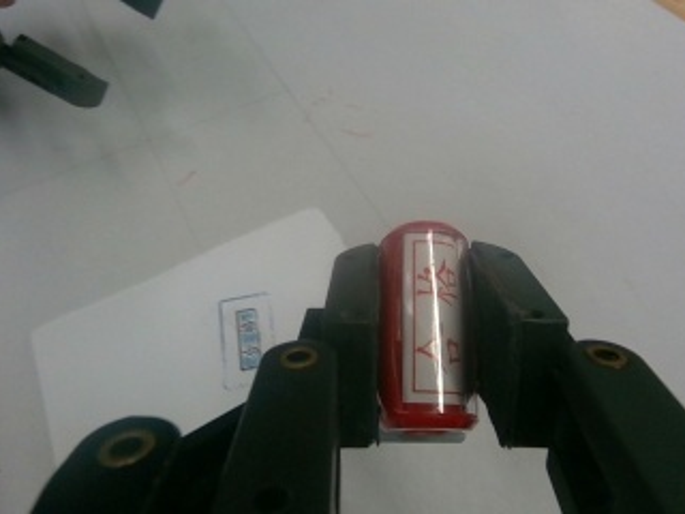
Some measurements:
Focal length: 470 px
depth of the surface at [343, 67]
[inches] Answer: roughly 13 in
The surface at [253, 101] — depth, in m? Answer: roughly 0.31 m
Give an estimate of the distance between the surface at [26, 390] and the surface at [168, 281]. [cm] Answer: roughly 7 cm
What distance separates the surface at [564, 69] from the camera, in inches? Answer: roughly 12 in
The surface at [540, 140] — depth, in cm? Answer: roughly 28 cm
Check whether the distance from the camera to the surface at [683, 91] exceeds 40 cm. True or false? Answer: false
